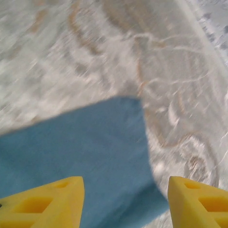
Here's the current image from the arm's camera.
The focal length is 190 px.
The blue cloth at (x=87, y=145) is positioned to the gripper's left.
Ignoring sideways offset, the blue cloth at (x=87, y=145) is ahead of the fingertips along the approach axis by 9.0 cm.
